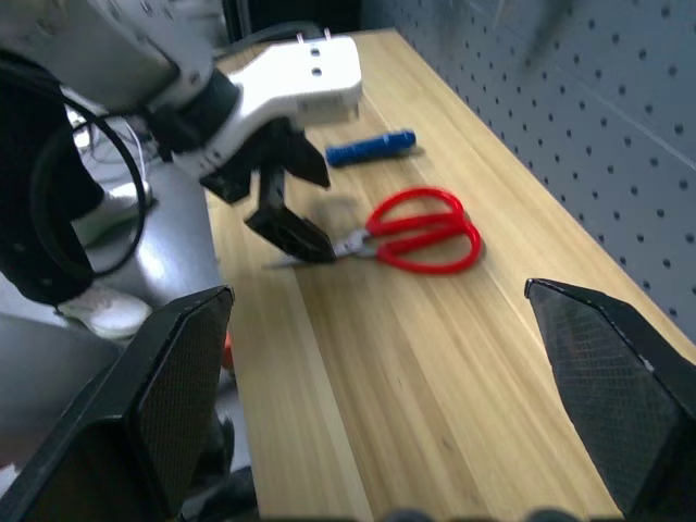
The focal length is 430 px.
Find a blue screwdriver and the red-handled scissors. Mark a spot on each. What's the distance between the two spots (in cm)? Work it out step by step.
Blue screwdriver: pixel (389, 144), depth ≈ 39.6 cm
Red-handled scissors: pixel (443, 225), depth ≈ 34.4 cm
Offset in the image plane ≈ 8.8 cm
Depth offset = 39.6 - 34.4 = 5.2 cm
Distance = √(offset in the image plane² + depth offset²) = √(8.8² + 5.2²) = 10.2 cm
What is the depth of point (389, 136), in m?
0.40
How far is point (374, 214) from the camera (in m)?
0.35
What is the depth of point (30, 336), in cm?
32.4
